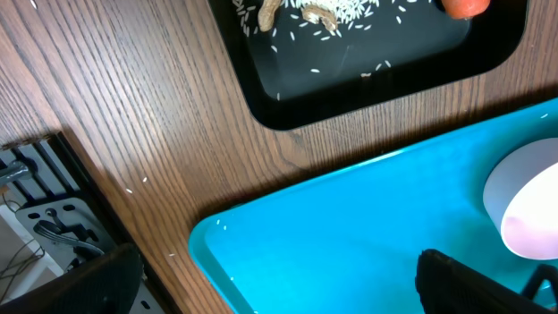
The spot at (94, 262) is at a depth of 0.076 metres.
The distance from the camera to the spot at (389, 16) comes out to 0.214 metres.
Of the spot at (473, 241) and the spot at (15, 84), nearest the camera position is the spot at (15, 84).
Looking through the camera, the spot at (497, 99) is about 0.251 metres away.
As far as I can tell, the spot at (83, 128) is 0.253 metres from the camera.
